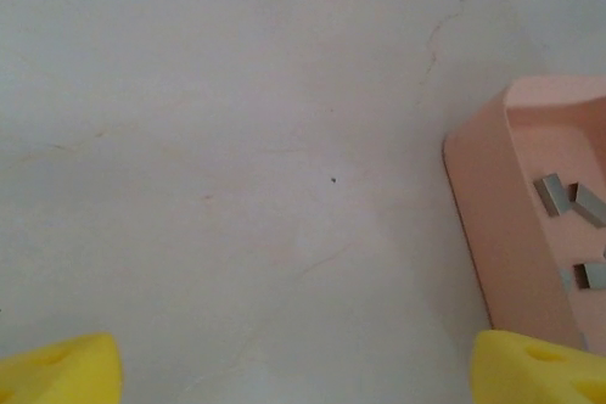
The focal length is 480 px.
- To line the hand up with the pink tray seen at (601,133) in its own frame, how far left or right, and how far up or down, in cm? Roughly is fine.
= right 17, down 2
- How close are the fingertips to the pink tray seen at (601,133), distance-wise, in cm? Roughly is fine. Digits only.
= 25
